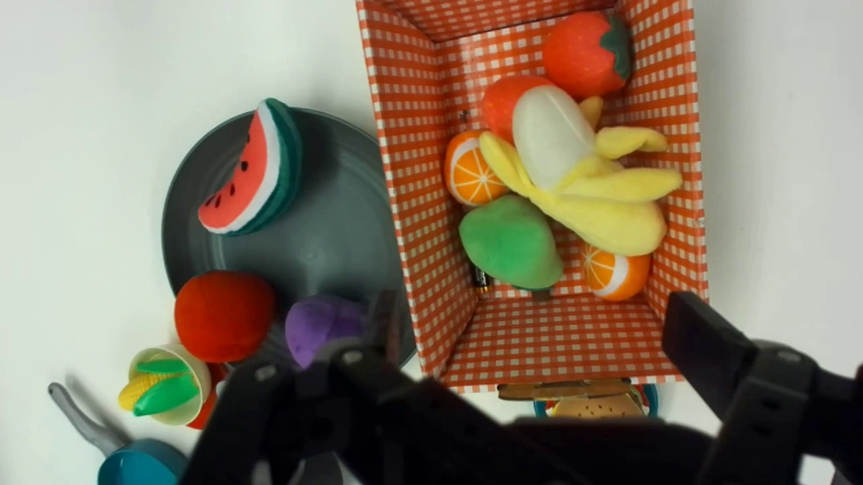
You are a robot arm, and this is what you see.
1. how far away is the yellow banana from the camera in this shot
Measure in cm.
28.3
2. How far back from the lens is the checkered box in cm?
35.0
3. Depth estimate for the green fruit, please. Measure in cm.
33.3
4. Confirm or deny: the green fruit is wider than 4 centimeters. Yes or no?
yes
